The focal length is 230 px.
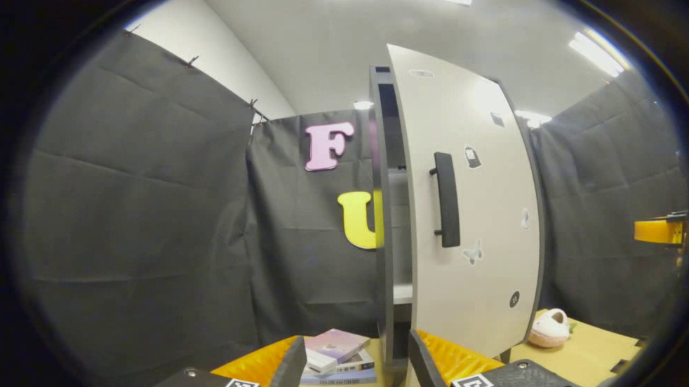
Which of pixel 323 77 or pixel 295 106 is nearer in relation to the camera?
pixel 323 77

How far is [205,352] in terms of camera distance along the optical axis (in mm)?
545

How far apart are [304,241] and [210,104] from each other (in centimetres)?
98.6

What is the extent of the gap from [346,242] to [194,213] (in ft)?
2.30

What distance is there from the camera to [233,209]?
3.361ft

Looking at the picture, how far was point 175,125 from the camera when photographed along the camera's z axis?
734 mm

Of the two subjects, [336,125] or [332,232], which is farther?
[336,125]

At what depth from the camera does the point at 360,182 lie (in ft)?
3.74

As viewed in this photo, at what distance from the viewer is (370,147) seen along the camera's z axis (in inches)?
48.31

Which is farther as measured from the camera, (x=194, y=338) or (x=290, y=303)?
(x=290, y=303)

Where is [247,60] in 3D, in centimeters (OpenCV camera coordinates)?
(-105.8, -169.5, 187.3)

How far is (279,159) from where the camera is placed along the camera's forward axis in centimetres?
124.3

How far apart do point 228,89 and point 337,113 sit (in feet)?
2.43

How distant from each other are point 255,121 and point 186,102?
2.400 ft

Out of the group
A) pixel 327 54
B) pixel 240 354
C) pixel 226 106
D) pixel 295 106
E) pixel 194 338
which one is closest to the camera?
pixel 194 338

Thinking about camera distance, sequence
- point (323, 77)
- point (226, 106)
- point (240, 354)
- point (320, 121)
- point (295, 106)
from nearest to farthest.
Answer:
point (240, 354)
point (226, 106)
point (320, 121)
point (323, 77)
point (295, 106)

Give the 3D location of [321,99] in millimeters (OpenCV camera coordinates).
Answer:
(-333, -1551, 2981)

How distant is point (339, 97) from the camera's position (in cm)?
292.5

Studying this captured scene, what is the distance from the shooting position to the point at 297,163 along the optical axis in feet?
4.01

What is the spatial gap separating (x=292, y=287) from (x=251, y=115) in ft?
4.14

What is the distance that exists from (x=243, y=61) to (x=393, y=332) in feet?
8.83

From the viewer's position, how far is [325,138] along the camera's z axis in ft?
4.24

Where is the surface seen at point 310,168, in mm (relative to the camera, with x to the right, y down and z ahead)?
(-185, -157, 1208)
